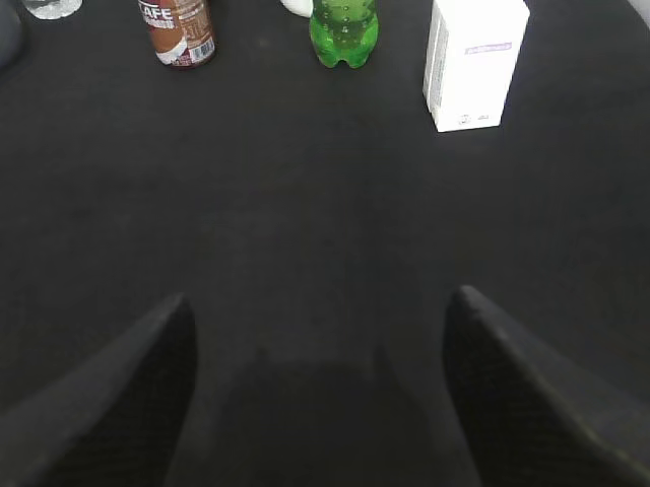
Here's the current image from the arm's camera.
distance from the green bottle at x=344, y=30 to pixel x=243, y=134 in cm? 11.5
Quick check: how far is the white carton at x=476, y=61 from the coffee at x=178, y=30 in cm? 24.1
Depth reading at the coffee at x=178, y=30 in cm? 41.1
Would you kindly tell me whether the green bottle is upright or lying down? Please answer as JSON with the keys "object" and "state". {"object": "green bottle", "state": "upright"}
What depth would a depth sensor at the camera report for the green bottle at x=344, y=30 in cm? 39.6
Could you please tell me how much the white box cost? I'm sorry, but I can't tell its price from the photo.
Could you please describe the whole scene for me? The photo shows a dark, mostly empty surface with several items along its far edge, many of them cut off by the top of the frame. Among them are a clear item, a brown container with a printed label, a green bottle and a white box. Two dark, blurry gripper fingers reach in from the bottom.
